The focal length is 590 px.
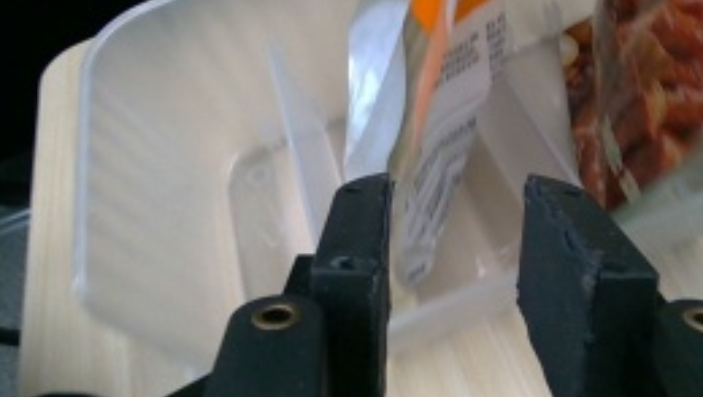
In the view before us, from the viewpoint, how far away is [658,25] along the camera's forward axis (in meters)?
0.169

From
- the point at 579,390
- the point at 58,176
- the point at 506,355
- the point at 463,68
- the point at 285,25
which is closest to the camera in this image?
the point at 579,390

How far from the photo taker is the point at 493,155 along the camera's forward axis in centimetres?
26.5

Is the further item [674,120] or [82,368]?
[82,368]

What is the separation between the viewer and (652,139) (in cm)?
16.7

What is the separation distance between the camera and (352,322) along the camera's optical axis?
75 millimetres

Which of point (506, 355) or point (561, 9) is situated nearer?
point (506, 355)

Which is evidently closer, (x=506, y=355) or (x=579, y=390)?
(x=579, y=390)

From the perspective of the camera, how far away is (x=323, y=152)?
29.2 cm

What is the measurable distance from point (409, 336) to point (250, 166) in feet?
0.430

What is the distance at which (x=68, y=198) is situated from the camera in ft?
1.084

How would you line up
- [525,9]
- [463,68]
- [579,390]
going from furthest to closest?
[525,9], [463,68], [579,390]

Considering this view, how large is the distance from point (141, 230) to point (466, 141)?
119 mm

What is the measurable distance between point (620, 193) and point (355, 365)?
14.0 centimetres

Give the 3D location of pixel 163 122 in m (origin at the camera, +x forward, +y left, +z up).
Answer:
(0.255, 0.079, 0.032)

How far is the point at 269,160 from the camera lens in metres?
0.299

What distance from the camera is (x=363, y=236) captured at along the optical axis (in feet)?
0.271

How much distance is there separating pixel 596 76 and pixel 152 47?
177 mm

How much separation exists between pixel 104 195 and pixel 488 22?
0.139 m

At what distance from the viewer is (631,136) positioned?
180 mm

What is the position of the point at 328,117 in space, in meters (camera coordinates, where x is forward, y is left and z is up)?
(0.296, 0.011, 0.041)

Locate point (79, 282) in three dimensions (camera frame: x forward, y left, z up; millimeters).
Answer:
(175, 77, -24)

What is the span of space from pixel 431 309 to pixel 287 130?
13.3cm
